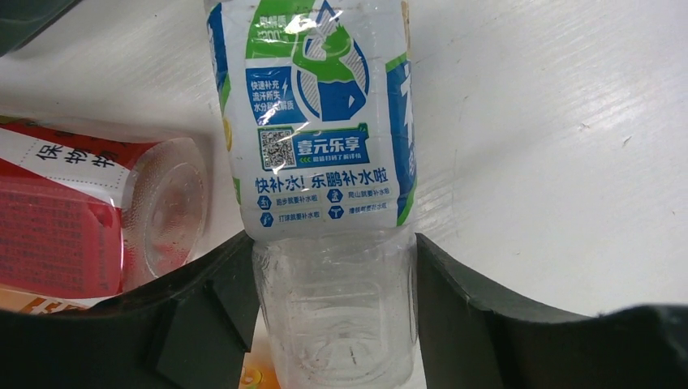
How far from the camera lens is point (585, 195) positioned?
170 millimetres

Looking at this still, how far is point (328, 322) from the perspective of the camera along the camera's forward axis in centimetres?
12.1

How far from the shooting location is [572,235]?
17.6 cm

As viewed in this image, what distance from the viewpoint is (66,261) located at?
0.342ft

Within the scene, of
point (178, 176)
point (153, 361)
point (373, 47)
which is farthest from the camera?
point (178, 176)

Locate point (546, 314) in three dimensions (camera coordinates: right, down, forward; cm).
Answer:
(3.7, 2.2, 6.5)

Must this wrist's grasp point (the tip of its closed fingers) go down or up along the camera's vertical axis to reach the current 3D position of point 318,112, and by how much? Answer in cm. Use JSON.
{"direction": "up", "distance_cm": 4.1}

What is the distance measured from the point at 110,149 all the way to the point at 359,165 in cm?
7.3

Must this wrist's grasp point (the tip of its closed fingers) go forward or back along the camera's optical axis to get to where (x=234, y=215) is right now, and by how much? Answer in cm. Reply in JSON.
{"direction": "forward", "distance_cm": 2.4}

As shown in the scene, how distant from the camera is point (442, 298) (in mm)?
94

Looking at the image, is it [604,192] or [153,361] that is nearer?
[153,361]

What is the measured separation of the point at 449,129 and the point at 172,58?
12.8cm

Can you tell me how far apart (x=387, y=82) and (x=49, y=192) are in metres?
0.100

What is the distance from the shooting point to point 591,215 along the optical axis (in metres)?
0.173

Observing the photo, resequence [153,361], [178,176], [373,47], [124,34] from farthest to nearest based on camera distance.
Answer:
1. [124,34]
2. [178,176]
3. [373,47]
4. [153,361]

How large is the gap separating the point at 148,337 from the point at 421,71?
0.141m

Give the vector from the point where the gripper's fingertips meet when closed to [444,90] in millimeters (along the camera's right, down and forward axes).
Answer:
(48, -65, 8)

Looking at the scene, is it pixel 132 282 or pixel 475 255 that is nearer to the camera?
pixel 132 282

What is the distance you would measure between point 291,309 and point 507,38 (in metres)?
0.143

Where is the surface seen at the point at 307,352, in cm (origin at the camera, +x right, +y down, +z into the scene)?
(-1.4, 5.4, 12.3)

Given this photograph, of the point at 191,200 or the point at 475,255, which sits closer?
the point at 191,200

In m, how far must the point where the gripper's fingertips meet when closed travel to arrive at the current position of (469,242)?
0.071

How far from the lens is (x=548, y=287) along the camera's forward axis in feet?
0.603

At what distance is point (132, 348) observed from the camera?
0.059 meters

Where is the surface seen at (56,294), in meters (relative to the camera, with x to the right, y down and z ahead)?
(-0.092, 0.030, 0.110)

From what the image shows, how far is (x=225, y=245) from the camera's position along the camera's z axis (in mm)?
119

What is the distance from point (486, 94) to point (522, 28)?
30 millimetres
